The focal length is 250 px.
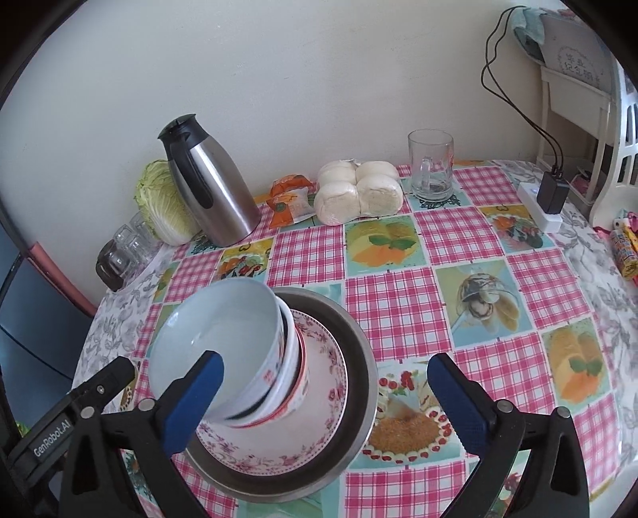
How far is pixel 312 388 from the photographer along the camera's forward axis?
232mm

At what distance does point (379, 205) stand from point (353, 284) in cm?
14.4

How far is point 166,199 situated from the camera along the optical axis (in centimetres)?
41.8

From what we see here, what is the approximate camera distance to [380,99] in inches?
16.13

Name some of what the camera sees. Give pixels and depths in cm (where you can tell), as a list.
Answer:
- glass mug [431, 165]
- wide metal dish [359, 359]: 21.1 cm
- orange packet [291, 199]: 43.3 cm
- steel thermos jug [211, 179]: 37.2 cm
- pink-flowered plate [319, 399]: 22.0 cm
- power strip [532, 199]

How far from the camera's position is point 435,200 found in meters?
0.40

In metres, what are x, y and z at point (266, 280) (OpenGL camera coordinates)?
(-0.089, 0.001, -0.382)

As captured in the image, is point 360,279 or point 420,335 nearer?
point 420,335

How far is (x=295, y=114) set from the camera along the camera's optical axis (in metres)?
0.44

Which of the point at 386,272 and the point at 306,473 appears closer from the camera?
the point at 306,473

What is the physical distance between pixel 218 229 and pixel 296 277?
0.21 metres

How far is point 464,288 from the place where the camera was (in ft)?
0.93

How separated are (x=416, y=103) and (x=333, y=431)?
598mm

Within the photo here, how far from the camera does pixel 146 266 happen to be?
1.733ft

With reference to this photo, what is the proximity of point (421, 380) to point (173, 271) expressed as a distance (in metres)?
0.52

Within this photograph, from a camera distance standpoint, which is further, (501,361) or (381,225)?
(381,225)

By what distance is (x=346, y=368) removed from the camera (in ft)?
0.69

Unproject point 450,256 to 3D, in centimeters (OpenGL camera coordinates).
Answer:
(18.2, 3.5, -31.6)
